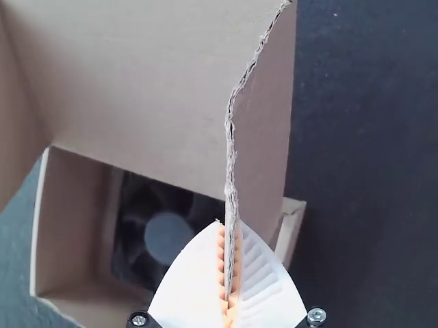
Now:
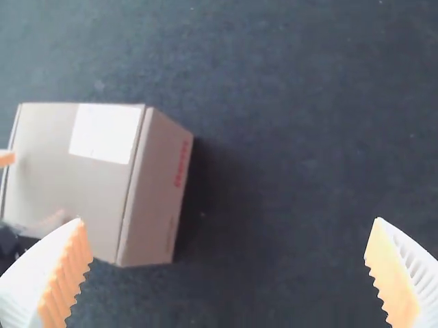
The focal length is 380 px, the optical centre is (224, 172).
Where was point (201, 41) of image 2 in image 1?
[348, 72]
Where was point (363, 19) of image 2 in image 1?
out of view
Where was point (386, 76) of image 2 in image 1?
out of view
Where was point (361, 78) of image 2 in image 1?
out of view
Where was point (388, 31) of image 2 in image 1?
out of view
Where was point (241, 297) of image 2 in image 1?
out of view
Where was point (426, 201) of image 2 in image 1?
out of view
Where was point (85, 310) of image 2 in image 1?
out of view
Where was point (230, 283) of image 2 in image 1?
out of view
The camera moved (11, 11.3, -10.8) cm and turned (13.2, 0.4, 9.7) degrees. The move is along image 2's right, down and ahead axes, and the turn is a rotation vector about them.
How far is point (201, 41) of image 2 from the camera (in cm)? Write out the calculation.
Match in image 1: (348, 72)
Lens distortion: too large to triangulate
Depth by eye ≈ 38.8 cm
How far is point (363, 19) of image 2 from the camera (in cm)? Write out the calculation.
Match in image 1: out of view, so can't triangulate
Depth by eye ≈ 33.6 cm
